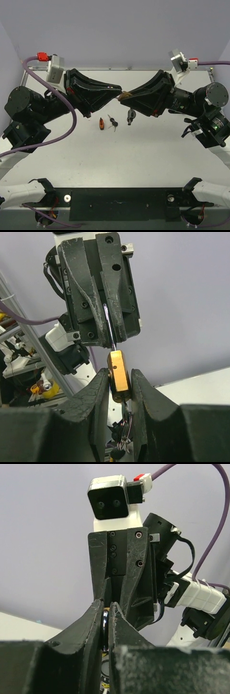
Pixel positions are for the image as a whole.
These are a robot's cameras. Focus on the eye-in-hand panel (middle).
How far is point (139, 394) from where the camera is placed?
9.7 centimetres

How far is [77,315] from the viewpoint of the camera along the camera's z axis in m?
0.197

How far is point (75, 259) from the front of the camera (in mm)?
181

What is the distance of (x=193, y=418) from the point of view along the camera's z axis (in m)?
0.032

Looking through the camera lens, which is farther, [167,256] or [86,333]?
[167,256]

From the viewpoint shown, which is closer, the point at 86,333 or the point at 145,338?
the point at 86,333

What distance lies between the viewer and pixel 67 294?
7.98 inches

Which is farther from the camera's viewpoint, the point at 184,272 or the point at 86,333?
the point at 184,272

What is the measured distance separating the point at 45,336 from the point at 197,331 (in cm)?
55.2

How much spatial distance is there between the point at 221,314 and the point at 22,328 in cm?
72.3

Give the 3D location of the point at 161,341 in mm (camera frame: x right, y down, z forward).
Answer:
(181, -20, 807)

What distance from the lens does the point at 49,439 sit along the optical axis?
3.1 centimetres

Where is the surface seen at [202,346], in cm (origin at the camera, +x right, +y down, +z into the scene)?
(35.0, -0.3, 81.5)

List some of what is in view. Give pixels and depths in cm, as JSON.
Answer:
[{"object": "padlock", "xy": [119, 376], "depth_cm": 12.3}]

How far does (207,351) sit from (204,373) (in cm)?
9.4

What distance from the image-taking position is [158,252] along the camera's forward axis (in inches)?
25.22

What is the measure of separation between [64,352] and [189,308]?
18.33 inches

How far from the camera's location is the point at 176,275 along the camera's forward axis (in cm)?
67.5
